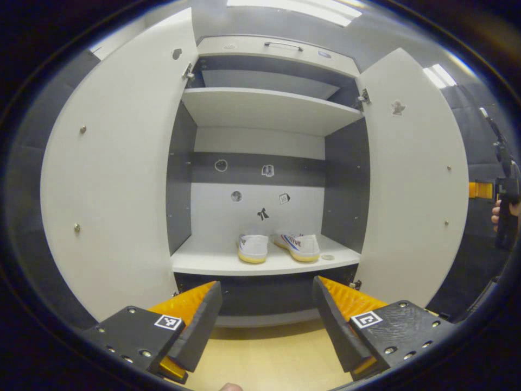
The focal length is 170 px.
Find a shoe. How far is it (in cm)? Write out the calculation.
Position in the image: (252, 242)
Opposite edges: (238, 247), (266, 249)
Apparent size = √((266 − 238)² + (249 − 247)²) = 28 px
Real size ≈ 7.1 cm
Distance = focal length × real size / apparent size = 170 × 7.1 / 28 = 43.1 cm
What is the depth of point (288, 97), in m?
0.382
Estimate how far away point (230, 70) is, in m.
0.418
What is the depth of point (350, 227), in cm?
50.3
